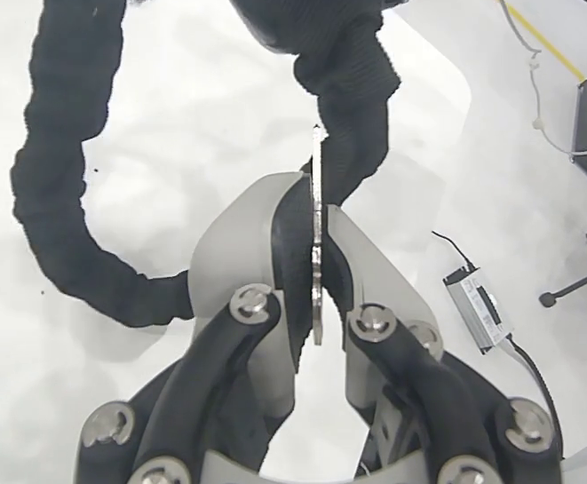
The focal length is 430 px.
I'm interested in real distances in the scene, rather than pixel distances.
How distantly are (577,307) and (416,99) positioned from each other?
1.642 metres

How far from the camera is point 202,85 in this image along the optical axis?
0.382 metres

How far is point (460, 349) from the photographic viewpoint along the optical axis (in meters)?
1.416

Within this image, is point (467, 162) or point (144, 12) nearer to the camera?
point (144, 12)

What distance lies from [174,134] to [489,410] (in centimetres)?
33.0

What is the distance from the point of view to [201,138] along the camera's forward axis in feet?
1.193

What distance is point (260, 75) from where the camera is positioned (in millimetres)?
416

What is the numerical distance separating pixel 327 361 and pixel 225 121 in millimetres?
226

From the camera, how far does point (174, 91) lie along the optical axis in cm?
36.6

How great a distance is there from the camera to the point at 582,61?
2480 millimetres

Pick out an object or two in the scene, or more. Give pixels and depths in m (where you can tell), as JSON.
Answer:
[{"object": "key", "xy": [316, 218], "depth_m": 0.120}, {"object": "black cable", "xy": [67, 147]}]

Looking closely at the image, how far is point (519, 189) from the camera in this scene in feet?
5.942

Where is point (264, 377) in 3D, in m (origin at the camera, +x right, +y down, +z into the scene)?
(-0.006, 0.029, 0.093)

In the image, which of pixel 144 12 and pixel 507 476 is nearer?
pixel 507 476

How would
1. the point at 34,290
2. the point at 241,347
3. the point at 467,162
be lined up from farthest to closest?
the point at 467,162
the point at 34,290
the point at 241,347

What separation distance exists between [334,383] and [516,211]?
1.700 m

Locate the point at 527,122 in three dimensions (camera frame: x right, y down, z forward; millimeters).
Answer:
(1175, -600, 2018)

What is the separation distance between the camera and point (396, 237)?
42.3 cm
